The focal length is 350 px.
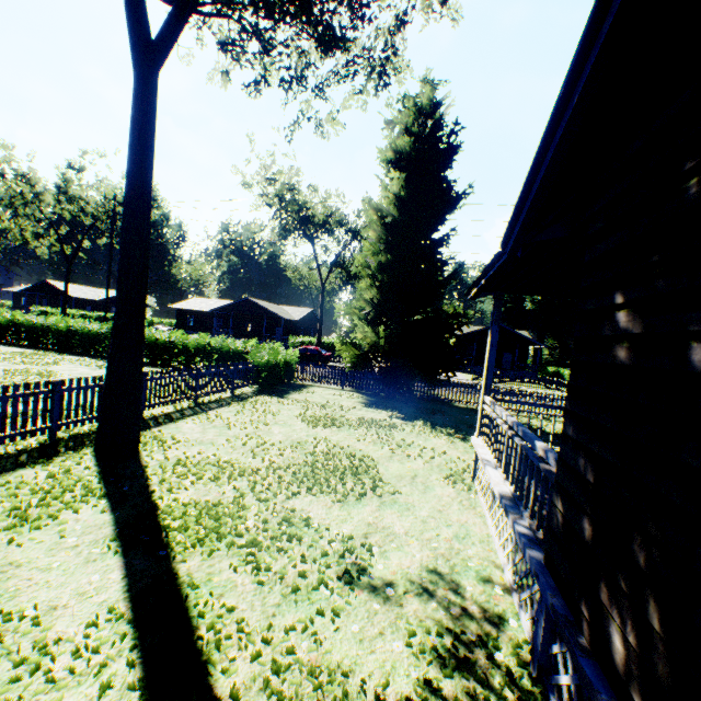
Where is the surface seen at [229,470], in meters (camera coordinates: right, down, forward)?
(-2.55, 2.53, 7.39)

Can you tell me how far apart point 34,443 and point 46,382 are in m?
1.35

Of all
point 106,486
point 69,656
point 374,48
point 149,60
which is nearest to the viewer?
point 69,656

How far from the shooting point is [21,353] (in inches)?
785

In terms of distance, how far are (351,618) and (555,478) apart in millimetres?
2677

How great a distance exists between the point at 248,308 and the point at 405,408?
36012 mm

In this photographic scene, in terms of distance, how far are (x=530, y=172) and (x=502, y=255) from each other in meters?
1.49

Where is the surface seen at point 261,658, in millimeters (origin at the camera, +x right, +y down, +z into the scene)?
(-818, 2825, 3211)

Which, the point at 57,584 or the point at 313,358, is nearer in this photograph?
the point at 57,584

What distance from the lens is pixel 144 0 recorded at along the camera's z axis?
7836 millimetres

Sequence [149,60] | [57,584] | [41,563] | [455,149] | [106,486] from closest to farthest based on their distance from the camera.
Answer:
[57,584] → [41,563] → [106,486] → [149,60] → [455,149]

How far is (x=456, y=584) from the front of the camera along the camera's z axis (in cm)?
462

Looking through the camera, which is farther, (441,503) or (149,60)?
(149,60)

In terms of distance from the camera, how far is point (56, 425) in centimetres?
793

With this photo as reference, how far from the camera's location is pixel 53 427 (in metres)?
7.86

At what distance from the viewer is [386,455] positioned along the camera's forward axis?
31.2 feet

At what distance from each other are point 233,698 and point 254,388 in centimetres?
1480

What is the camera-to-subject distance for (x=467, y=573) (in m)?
4.88

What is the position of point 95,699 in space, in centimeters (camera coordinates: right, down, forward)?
(-203, 278, 279)

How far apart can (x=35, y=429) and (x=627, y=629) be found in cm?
1005

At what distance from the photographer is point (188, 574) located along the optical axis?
421 cm

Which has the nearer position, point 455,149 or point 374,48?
point 374,48

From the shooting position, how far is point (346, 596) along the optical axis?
13.8 ft
